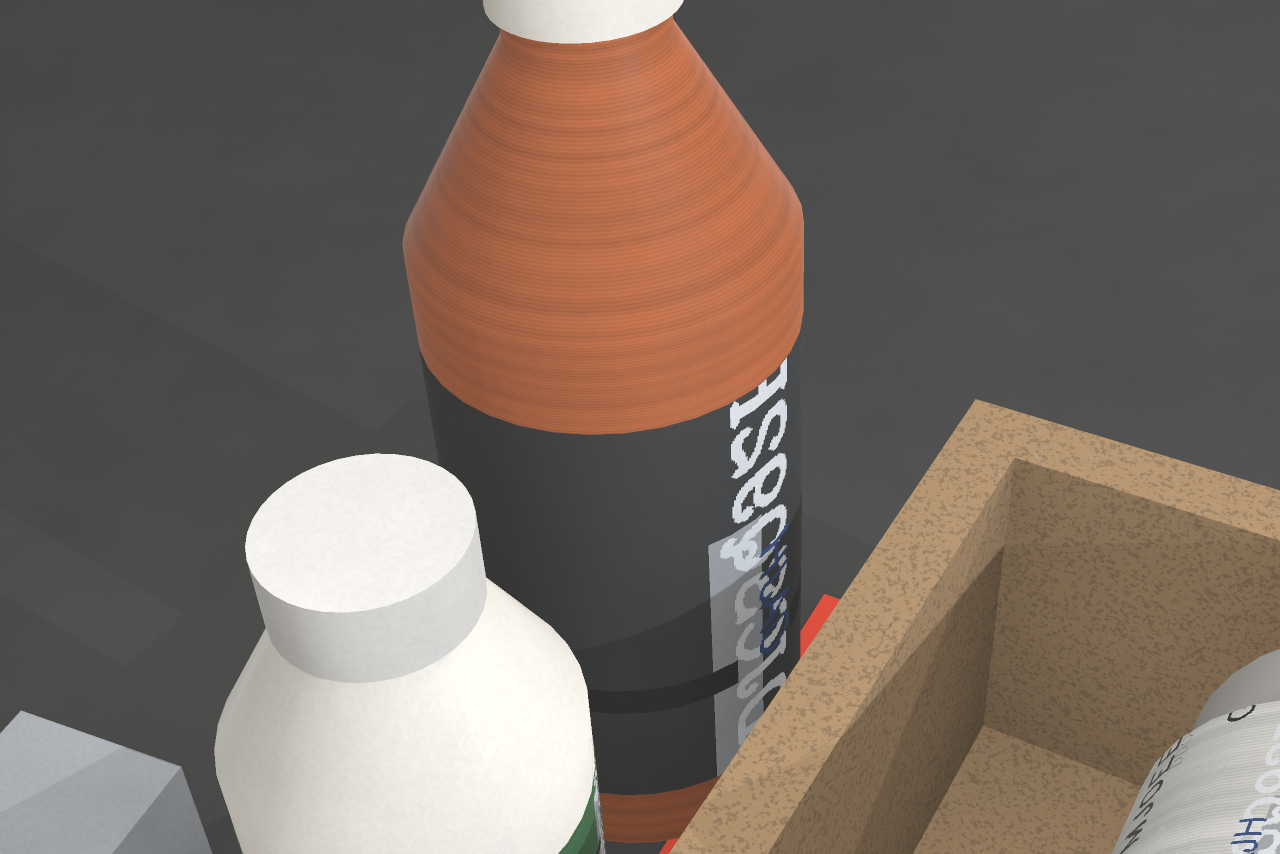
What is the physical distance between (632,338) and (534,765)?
64mm

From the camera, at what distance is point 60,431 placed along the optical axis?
0.438m

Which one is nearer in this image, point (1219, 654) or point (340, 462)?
point (340, 462)

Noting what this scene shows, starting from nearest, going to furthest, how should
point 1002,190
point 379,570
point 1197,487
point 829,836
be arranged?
point 379,570 → point 829,836 → point 1197,487 → point 1002,190

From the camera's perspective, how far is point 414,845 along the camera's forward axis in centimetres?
22.3

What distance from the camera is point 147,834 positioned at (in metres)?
0.305

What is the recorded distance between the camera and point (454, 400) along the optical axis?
0.272m

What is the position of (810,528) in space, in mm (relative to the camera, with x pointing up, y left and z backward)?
(-24, -40, -395)

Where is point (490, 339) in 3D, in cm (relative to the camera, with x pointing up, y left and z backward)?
(1.3, 2.3, -25.5)

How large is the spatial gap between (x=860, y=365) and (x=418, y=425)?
0.380 feet

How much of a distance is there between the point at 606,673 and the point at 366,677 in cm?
8.7

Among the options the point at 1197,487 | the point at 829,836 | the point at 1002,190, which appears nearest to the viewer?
the point at 829,836

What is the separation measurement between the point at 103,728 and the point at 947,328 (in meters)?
0.235

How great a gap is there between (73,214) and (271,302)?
8.7 centimetres

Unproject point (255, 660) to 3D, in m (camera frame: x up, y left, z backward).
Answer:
(-0.032, 0.053, -0.233)

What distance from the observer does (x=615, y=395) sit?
0.257 metres

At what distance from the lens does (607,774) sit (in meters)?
0.315

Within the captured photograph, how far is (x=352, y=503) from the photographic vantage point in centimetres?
22.4

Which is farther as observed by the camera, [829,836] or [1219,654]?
[1219,654]

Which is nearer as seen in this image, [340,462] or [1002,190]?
[340,462]

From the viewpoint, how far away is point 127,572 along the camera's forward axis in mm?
396

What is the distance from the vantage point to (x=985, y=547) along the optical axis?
0.297 meters

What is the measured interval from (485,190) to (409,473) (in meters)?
0.049
